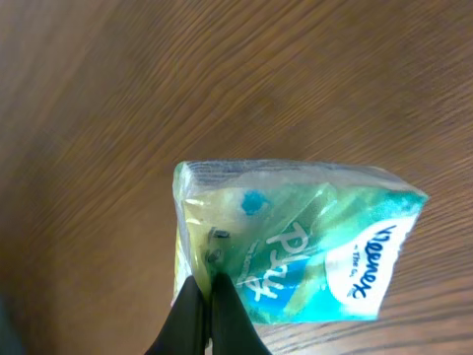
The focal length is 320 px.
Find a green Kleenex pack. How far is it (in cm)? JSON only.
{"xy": [297, 226], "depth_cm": 8.5}
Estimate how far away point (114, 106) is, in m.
0.231
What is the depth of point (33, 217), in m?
0.329
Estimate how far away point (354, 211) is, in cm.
8.7
